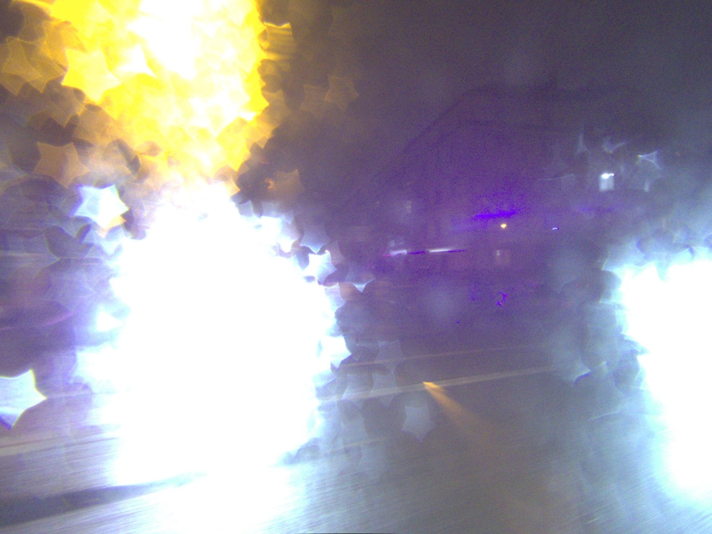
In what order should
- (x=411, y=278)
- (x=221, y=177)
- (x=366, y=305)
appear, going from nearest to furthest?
(x=411, y=278) < (x=366, y=305) < (x=221, y=177)

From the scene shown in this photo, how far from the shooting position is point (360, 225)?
55.8ft

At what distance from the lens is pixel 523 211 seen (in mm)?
36893

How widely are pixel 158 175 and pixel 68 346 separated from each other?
17.1 metres

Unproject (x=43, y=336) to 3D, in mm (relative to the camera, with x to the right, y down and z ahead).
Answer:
(-7313, 1561, 10184)

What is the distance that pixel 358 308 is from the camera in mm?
18189

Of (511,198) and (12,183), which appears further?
(511,198)

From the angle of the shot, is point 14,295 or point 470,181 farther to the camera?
point 470,181

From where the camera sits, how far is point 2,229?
9532mm

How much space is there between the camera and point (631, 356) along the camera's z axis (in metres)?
7.81

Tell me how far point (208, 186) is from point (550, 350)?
20346 mm

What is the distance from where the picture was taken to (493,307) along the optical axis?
16.9m

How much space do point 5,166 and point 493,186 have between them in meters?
33.2

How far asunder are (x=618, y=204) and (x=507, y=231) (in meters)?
8.86

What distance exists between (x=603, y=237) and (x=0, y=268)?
3911 centimetres

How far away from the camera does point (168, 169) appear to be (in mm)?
24698

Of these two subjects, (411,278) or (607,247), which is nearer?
(411,278)

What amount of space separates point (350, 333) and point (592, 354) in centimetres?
614

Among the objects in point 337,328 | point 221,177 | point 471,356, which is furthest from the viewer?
point 221,177

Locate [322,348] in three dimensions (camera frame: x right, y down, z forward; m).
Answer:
(-0.68, 1.62, 9.03)

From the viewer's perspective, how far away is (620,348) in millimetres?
8537

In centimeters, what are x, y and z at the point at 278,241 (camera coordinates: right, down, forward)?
(-988, -312, 5580)

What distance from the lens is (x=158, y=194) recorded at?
980 inches
